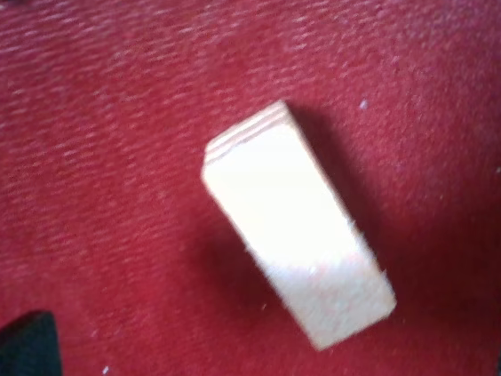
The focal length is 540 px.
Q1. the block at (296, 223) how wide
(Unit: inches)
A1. 1.1

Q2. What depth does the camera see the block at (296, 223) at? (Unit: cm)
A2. 14.3

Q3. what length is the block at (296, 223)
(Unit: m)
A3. 0.070

